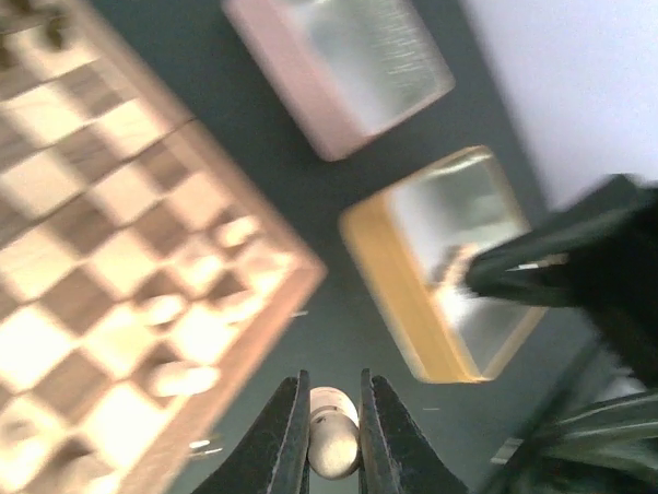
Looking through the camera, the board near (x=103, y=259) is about 235 mm away.
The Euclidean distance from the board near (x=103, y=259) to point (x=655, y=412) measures 248 mm.
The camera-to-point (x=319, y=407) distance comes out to 100 mm.
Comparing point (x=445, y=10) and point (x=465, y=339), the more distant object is point (x=445, y=10).
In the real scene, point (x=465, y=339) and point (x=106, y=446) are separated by 339 mm, point to point.
